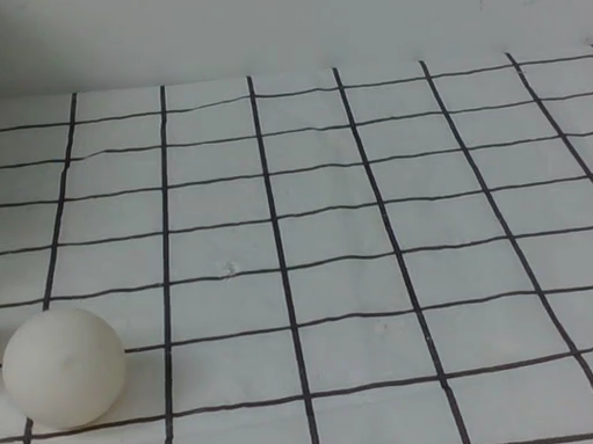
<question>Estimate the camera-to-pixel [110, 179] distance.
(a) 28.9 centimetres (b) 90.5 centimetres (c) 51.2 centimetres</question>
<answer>(c)</answer>
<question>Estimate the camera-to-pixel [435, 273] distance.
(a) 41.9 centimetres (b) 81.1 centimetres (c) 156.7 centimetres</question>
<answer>(a)</answer>
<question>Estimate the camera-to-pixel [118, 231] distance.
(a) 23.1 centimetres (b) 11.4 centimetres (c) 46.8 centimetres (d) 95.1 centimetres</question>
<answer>(c)</answer>
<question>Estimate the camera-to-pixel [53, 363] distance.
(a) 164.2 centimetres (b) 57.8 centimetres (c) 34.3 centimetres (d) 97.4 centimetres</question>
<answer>(c)</answer>
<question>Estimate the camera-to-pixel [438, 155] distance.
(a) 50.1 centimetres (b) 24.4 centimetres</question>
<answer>(a)</answer>
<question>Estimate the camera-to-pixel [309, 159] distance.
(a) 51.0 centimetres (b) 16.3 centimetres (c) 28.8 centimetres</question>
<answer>(a)</answer>
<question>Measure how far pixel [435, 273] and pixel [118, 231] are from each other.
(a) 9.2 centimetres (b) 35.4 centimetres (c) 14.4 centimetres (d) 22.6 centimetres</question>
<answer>(c)</answer>
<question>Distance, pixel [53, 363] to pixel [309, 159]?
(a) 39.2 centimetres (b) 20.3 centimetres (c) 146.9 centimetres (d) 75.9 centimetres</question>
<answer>(b)</answer>
